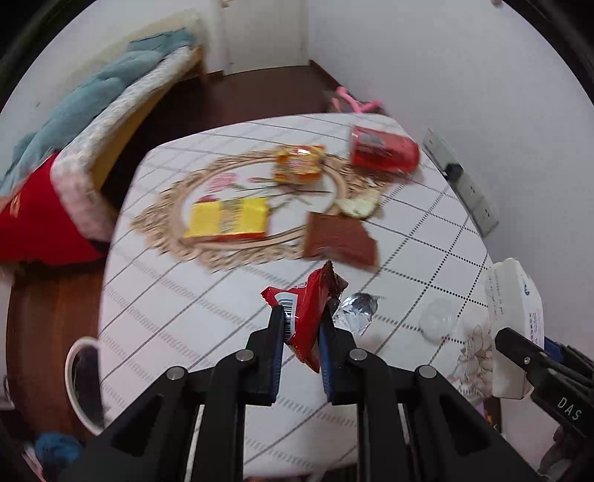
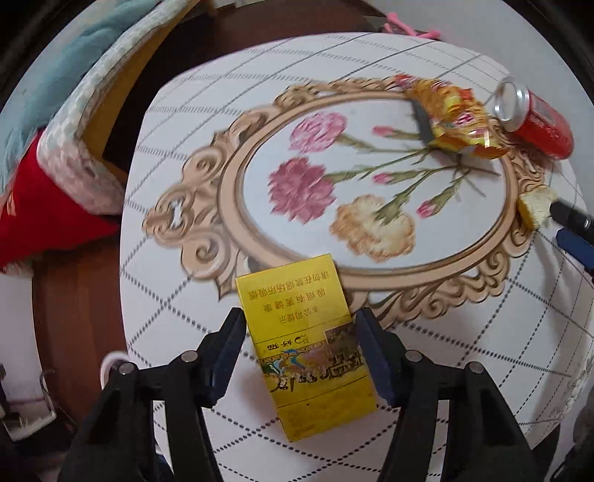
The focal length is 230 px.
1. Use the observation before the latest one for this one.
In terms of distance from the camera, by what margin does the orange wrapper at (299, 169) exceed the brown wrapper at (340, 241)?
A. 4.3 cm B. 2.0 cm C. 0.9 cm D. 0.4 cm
A. 4.3 cm
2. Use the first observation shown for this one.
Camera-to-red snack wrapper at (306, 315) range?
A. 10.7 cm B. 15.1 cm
A. 10.7 cm
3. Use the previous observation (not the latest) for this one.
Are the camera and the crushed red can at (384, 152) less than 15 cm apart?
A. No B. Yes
A. No
